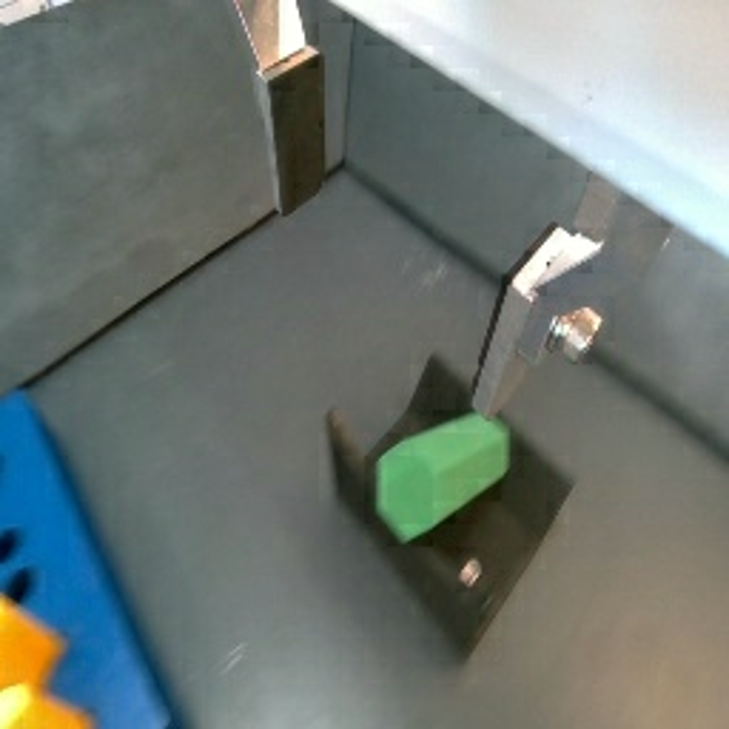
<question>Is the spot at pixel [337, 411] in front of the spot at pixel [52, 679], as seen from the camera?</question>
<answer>No.</answer>
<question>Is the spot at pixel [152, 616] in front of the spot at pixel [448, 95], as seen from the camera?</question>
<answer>Yes.</answer>
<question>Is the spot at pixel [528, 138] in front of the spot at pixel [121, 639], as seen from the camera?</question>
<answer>No.</answer>
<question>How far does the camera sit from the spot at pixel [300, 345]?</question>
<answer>About 40.4 cm.</answer>
